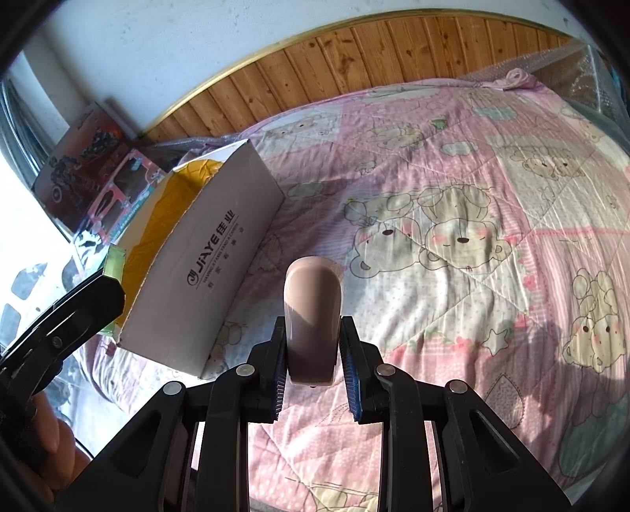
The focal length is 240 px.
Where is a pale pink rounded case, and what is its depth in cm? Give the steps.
Location: (313, 311)
Edges: (285, 321), (339, 321)
Apparent size = 339 - 285 = 54 px
True size ~ 2.2 cm
Distance from the camera = focal length * true size / apparent size = 240 * 2.2 / 54 = 9.8 cm
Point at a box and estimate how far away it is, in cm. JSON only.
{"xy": [221, 272], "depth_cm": 28.5}
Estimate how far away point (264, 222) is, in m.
0.351
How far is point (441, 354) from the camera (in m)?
0.176
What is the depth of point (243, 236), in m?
0.315
